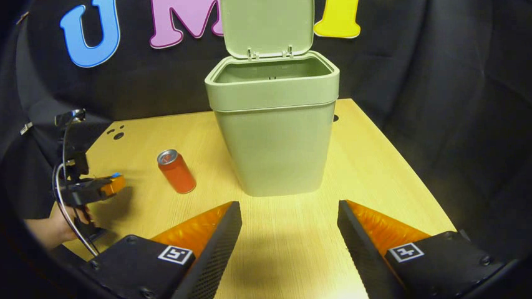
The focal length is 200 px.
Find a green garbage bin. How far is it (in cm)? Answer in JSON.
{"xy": [271, 84], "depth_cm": 25.5}
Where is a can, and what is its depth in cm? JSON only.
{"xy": [171, 163], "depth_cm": 36.5}
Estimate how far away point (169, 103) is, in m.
0.688
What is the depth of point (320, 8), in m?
0.499
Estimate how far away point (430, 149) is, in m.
0.643
